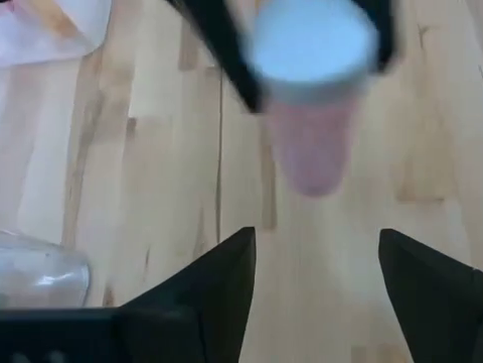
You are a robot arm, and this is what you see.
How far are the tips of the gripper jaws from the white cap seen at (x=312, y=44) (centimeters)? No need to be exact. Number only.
7

